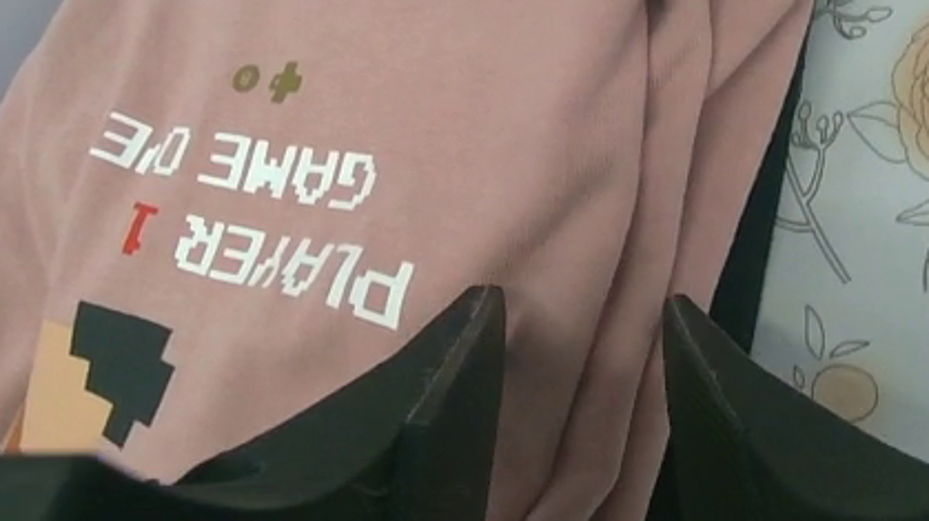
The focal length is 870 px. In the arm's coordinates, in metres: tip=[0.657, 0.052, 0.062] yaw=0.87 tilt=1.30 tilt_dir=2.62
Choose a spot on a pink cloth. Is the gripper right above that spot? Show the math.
Pink cloth: at (482, 45)
Where the gripper would land: (577, 308)
Offset right in the image ≈ -0.015 m
Offset up in the image ≈ 0.052 m
Image right, in the arm's axes = (cos(yaw), sin(yaw)) = (cos(0.87), sin(0.87)) = (0.645, 0.764)
Image up, in the arm's axes = (-sin(yaw), cos(yaw)) = (-0.764, 0.645)
Move = offset right × image right + offset up × image up = -0.015 × (0.645, 0.764) + 0.052 × (-0.764, 0.645) = (-0.049, 0.022) m
Goal = tip + move = (0.657, 0.052) + (-0.049, 0.022) = (0.608, 0.074) m
Length of the move = √((-0.049)² + 0.022²) = 0.054 m
Lined up (within 0.02 m)? 0.054 ≥ 0.02, so no
